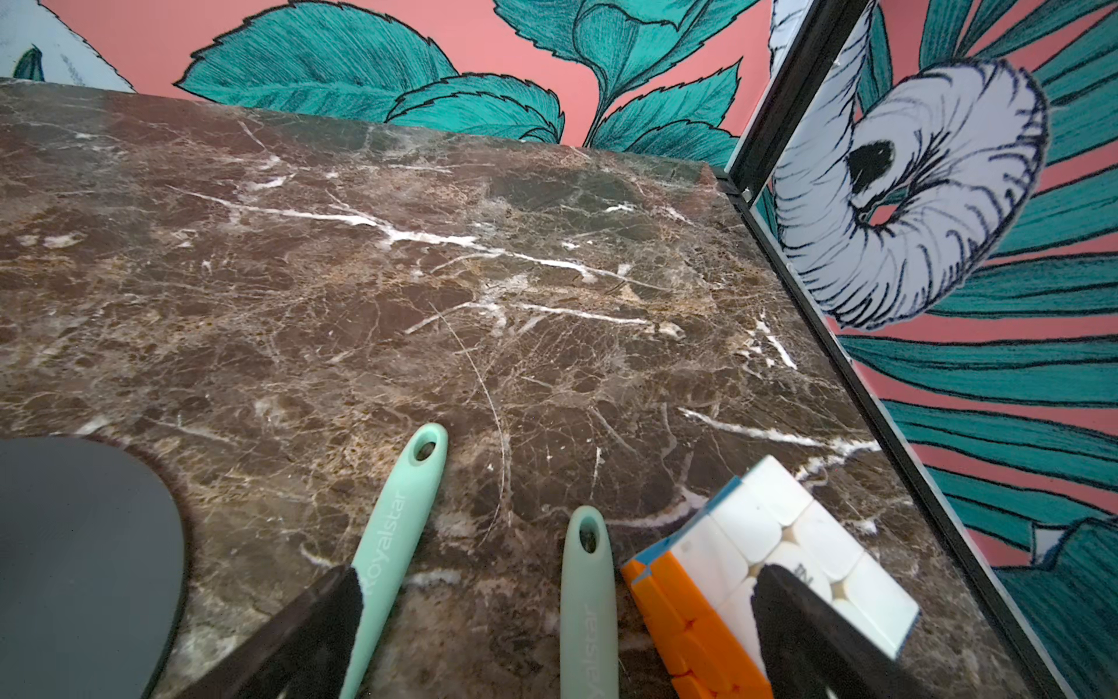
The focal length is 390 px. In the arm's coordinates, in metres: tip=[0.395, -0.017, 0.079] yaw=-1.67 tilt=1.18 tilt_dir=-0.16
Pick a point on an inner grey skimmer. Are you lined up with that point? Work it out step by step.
Inner grey skimmer: pixel (395, 531)
Where the gripper would land, going straight down: (530, 631)
Gap right in the picture ≈ -0.053 m
Gap up in the picture ≈ 0.026 m
Picture right, in the arm's axes = (cos(yaw), sin(yaw)) = (cos(-1.67), sin(-1.67)) = (-0.099, -0.995)
Picture up, in the arm's axes = (-sin(yaw), cos(yaw)) = (0.995, -0.099)
Move = gap right × picture right + gap up × picture up = -0.053 × (-0.099, -0.995) + 0.026 × (0.995, -0.099) = (0.031, 0.050) m
New position = tip + move = (0.395, -0.017) + (0.031, 0.050) = (0.426, 0.033) m
Length of the move = √(0.031² + 0.050²) = 0.059 m
Lined up (within 0.02 m)? 0.059 ≥ 0.02, so no
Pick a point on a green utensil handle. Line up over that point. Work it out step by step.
Green utensil handle: pixel (586, 612)
Where the gripper would land, going straight down: (530, 631)
Gap right in the picture ≈ 0.020 m
Gap up in the picture ≈ 0.004 m
Picture right, in the arm's axes = (cos(yaw), sin(yaw)) = (cos(-1.67), sin(-1.67)) = (-0.099, -0.995)
Picture up, in the arm's axes = (-sin(yaw), cos(yaw)) = (0.995, -0.099)
Move = gap right × picture right + gap up × picture up = 0.020 × (-0.099, -0.995) + 0.004 × (0.995, -0.099) = (0.002, -0.020) m
New position = tip + move = (0.395, -0.017) + (0.002, -0.020) = (0.397, -0.037) m
Length of the move = √(0.002² + (-0.020)²) = 0.02010 m
Lined up before the move (within 0.02 m)? 0.02010 ≥ 0.02, so no
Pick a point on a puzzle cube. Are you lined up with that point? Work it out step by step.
Puzzle cube: pixel (787, 526)
Where the gripper would land, going straight down: (530, 631)
Gap right in the picture ≈ 0.075 m
Gap up in the picture ≈ 0.021 m
Picture right, in the arm's axes = (cos(yaw), sin(yaw)) = (cos(-1.67), sin(-1.67)) = (-0.099, -0.995)
Picture up, in the arm's axes = (-sin(yaw), cos(yaw)) = (0.995, -0.099)
Move = gap right × picture right + gap up × picture up = 0.075 × (-0.099, -0.995) + 0.021 × (0.995, -0.099) = (0.013, -0.077) m
New position = tip + move = (0.395, -0.017) + (0.013, -0.077) = (0.408, -0.094) m
Length of the move = √(0.013² + (-0.077)²) = 0.078 m
Lined up (within 0.02 m)? 0.078 ≥ 0.02, so no
